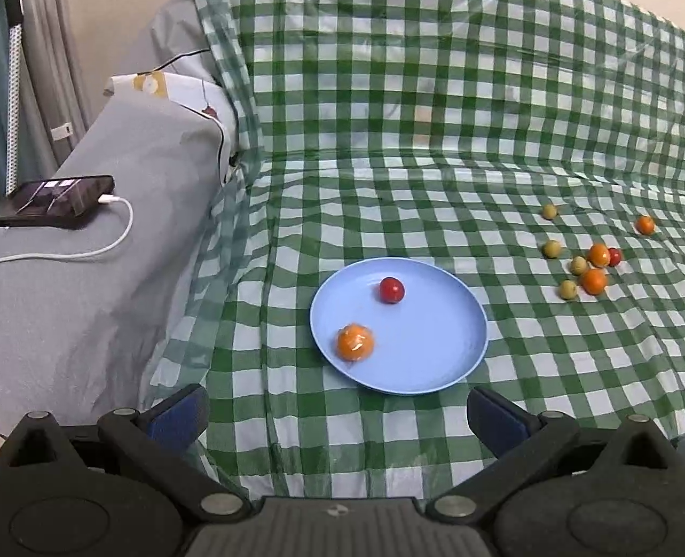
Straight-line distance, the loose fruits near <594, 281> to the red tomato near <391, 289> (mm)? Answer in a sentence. From the loose fruits near <594, 281> to the red tomato near <391, 289> it is 303 millimeters.
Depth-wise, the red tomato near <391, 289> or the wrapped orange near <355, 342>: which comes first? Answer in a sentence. Out of the red tomato near <391, 289> and the wrapped orange near <355, 342>, closest to the camera is the wrapped orange.
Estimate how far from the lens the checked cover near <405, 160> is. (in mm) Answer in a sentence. In this image, the depth of the checked cover near <405, 160> is roughly 720 millimeters.
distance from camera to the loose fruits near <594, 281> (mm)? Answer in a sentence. The estimated depth of the loose fruits near <594, 281> from the camera is 484 millimeters.
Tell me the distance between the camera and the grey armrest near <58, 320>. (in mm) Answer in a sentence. The grey armrest near <58, 320> lies at roughly 259 millimeters from the camera.
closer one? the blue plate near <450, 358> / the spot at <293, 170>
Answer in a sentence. Of the spot at <293, 170> and the blue plate near <450, 358>, the one nearer the lens is the blue plate near <450, 358>.
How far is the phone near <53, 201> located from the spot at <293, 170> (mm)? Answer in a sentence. The direct distance between the phone near <53, 201> and the spot at <293, 170> works out to 445 millimeters.
